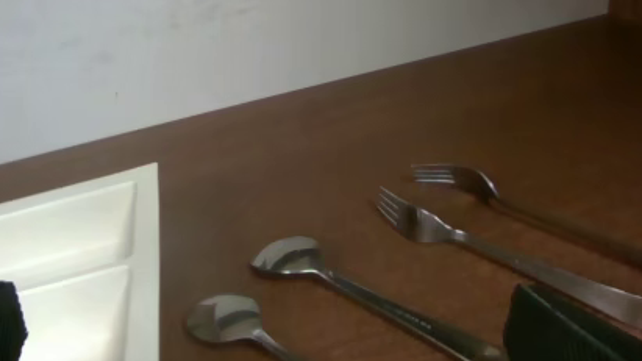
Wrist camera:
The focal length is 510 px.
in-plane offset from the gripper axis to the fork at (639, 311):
right 21 centimeters, down 14 centimeters
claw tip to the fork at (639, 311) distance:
29 centimeters
